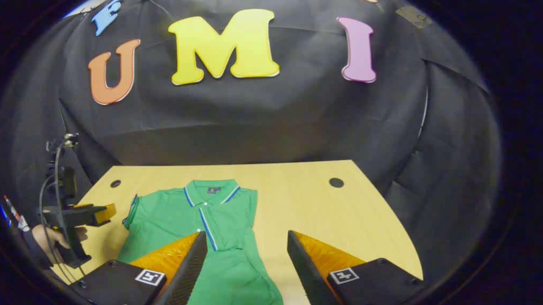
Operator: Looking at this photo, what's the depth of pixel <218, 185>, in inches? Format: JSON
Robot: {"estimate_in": 20.4}
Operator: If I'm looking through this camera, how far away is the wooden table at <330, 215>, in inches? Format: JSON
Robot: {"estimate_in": 16.2}
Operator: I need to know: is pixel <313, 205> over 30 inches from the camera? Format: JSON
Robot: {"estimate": false}
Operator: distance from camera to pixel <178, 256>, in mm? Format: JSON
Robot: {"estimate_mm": 82}
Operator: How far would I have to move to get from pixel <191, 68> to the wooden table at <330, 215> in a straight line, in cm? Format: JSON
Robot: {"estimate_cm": 64.1}
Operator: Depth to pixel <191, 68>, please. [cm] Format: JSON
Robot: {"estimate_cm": 44.1}
